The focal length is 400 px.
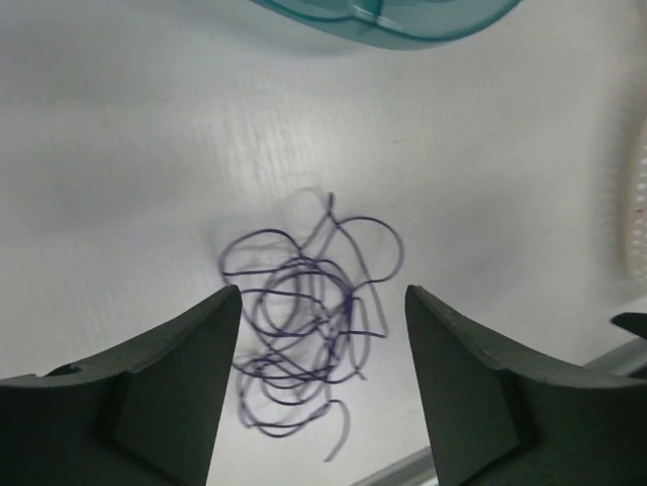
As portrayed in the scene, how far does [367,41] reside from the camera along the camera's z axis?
0.166 meters

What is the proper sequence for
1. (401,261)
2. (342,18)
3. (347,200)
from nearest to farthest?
(342,18)
(347,200)
(401,261)

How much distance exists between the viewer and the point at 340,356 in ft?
0.942

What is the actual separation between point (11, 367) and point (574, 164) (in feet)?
1.371

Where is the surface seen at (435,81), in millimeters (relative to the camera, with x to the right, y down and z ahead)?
(72, -111, 260)

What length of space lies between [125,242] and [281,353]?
120 mm

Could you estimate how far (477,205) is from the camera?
0.989ft

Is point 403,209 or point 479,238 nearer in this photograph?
point 403,209

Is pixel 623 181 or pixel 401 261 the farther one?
pixel 623 181

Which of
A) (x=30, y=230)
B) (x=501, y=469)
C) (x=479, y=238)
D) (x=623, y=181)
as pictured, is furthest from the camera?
(x=623, y=181)

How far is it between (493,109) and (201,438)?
11.08 inches

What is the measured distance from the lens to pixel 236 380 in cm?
25.8

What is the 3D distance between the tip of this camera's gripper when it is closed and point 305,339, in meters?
0.130

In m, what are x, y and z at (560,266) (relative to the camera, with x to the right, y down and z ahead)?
(0.215, 0.016, 0.360)

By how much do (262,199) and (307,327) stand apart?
0.093 m

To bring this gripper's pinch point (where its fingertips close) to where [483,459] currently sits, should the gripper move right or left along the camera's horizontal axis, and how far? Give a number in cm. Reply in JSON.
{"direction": "right", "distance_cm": 3.2}

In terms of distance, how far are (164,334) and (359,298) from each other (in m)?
0.195

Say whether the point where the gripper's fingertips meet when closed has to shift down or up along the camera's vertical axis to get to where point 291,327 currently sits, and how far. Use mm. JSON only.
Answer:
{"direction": "down", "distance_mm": 35}

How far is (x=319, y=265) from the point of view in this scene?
26.1 cm

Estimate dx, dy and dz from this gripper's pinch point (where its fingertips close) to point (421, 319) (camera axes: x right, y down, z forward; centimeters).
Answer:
(3.2, 0.5, -2.3)

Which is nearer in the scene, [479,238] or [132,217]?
[132,217]

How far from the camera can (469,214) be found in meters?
0.301

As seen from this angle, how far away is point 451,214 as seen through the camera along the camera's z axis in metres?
0.294

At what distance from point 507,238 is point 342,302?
6.03 inches

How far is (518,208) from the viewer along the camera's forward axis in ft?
1.048

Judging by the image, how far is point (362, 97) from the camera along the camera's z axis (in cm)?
24.3

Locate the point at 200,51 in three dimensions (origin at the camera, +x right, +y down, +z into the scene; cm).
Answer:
(-6.4, -10.2, 20.2)
